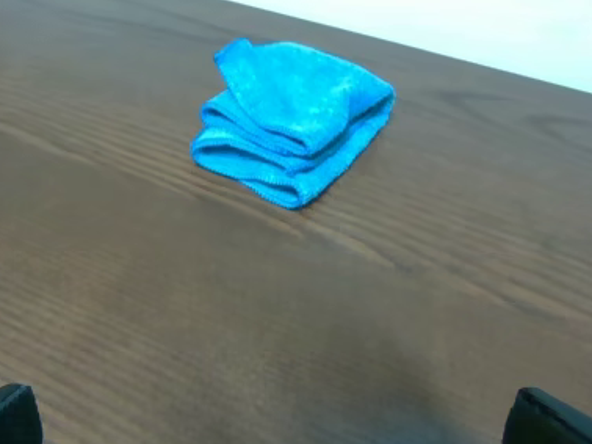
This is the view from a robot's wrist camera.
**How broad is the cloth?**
11.4 centimetres

